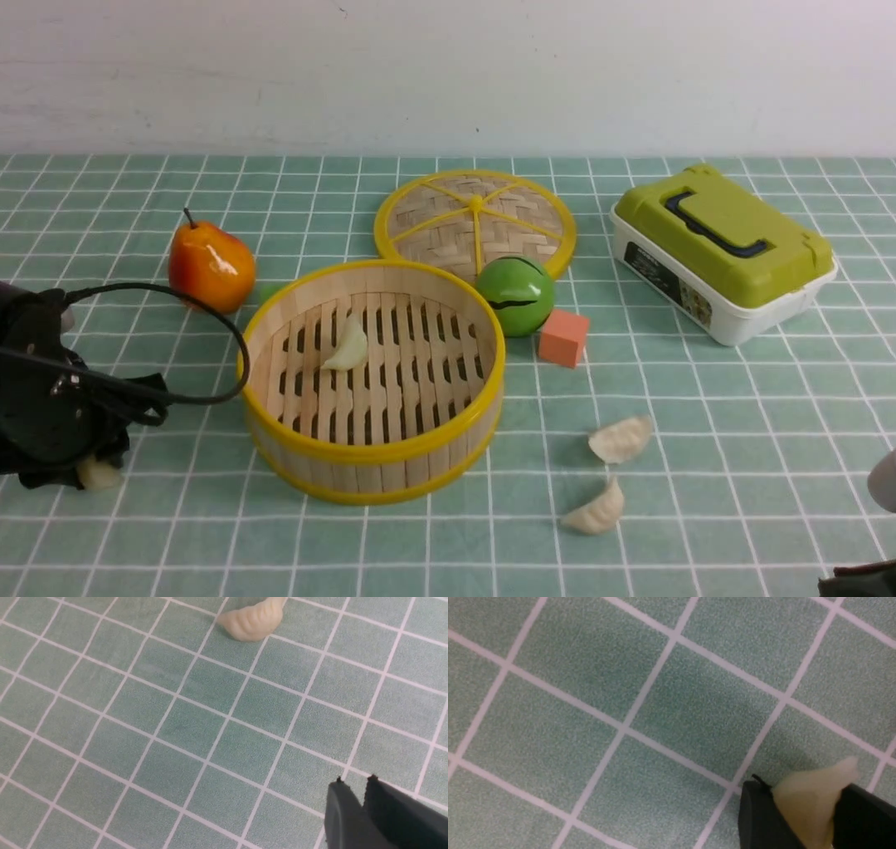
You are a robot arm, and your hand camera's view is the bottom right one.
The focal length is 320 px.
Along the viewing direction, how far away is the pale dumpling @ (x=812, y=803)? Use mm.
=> 116 mm.
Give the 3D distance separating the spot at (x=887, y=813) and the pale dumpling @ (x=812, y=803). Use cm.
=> 2.5 cm.
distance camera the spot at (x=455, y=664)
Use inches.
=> 4.6 in.
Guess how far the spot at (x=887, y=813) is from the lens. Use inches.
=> 3.7 in.
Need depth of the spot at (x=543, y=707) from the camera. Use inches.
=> 4.7 in.
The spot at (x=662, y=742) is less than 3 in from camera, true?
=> No.
